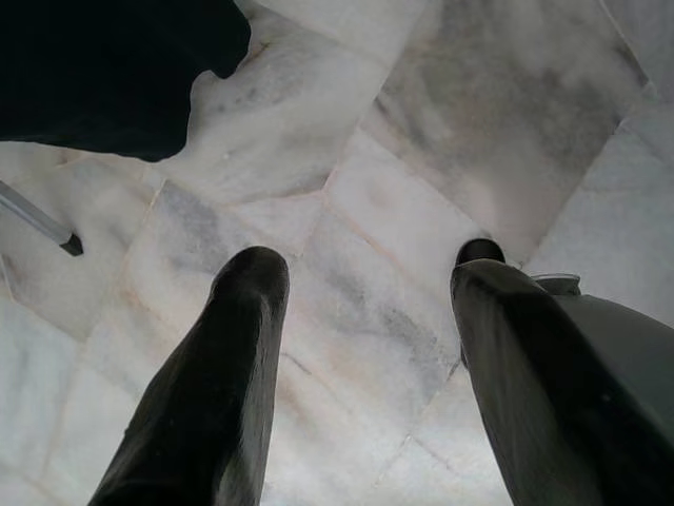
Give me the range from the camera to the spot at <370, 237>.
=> 25.0 in
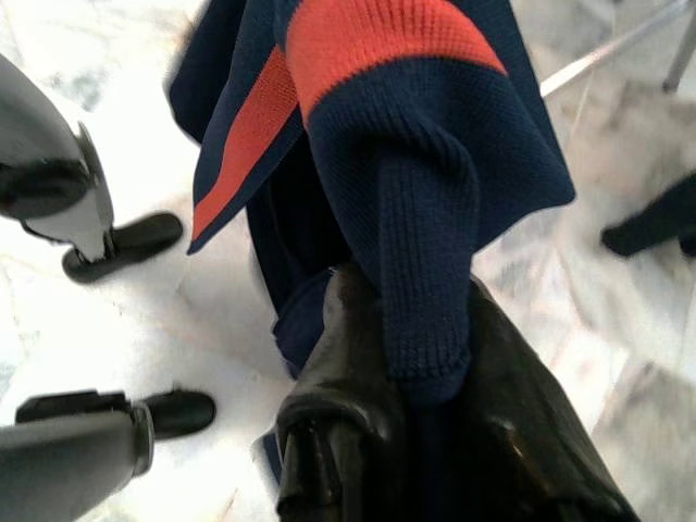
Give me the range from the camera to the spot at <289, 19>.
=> 2.8 in
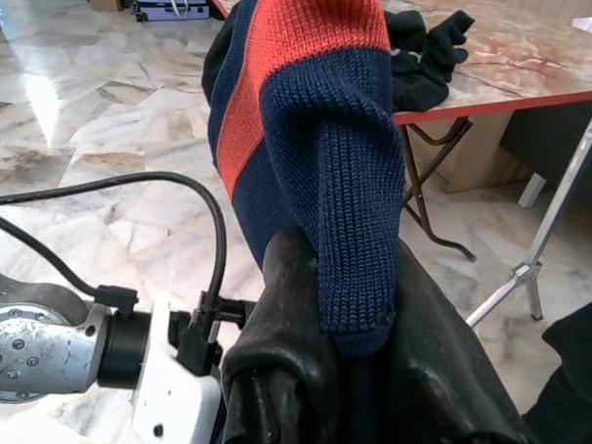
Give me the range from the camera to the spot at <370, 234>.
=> 2.4 in
